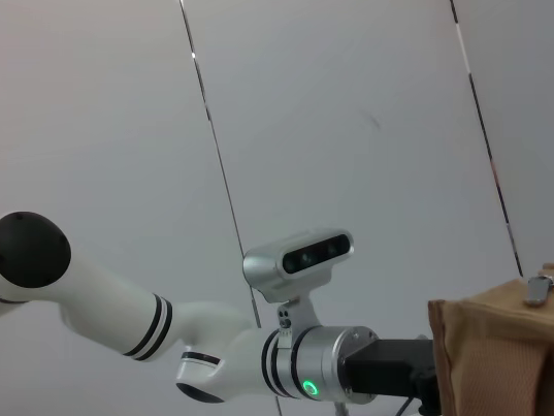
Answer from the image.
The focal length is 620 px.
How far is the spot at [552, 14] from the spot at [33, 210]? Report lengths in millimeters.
744 mm
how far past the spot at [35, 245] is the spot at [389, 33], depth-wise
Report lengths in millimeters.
470 mm
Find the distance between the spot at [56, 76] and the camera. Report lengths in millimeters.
867 mm
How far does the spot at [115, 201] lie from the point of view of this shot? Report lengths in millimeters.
866 mm
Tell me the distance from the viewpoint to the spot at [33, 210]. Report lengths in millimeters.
846 mm
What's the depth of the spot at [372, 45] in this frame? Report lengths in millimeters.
948 mm
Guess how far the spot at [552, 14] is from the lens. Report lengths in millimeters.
851 mm
